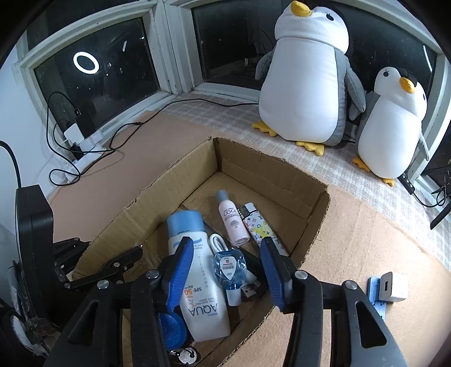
How far back from the lens is the power strip?
Options: 157 mm | 317 mm
317 mm
How wide should I open the fingers to get around the pink bottle at pixel 232,223?
20 mm.
Which sits further from the lens, the patterned lighter or the USB stick?
Options: the USB stick | the patterned lighter
the patterned lighter
From the camera's point of view, is the large white AQUA bottle at pixel 203,296 or the pink bottle at pixel 232,223 farther away?
Options: the large white AQUA bottle | the pink bottle
the pink bottle
Work out how far the open cardboard box at pixel 267,180 is from the USB stick at pixel 251,290.
Options: 83 mm | 133 mm
133 mm
